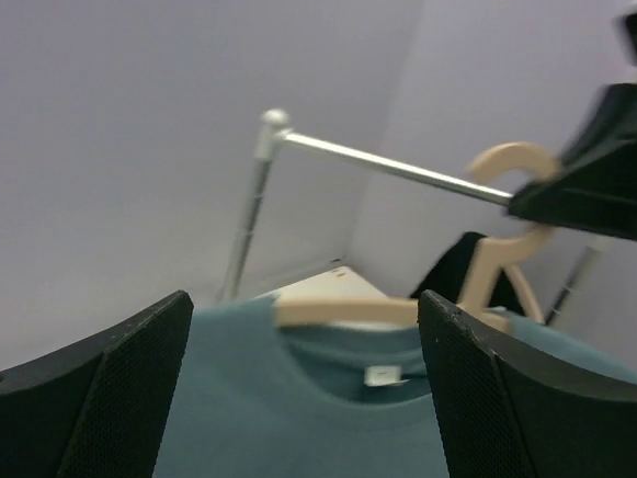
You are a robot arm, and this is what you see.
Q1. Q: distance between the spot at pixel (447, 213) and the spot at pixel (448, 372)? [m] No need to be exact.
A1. 0.89 meters

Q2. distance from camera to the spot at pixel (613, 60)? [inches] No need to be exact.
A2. 27 inches

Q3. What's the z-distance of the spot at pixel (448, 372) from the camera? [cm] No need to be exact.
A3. 11 centimeters

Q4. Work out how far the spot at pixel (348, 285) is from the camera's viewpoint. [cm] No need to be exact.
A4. 103 centimeters

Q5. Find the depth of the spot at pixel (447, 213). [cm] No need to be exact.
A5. 96 centimeters

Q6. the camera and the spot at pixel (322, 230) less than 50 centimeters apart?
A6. nope

